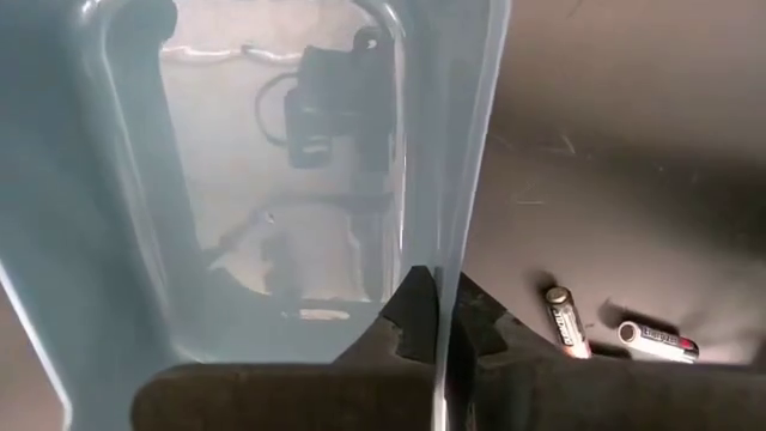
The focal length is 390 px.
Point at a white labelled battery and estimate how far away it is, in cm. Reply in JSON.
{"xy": [652, 341], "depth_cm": 22.5}
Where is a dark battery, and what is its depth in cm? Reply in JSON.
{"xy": [559, 301], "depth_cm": 21.0}
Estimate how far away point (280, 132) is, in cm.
15.2
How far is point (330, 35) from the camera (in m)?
0.138
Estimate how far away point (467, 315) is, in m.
0.074
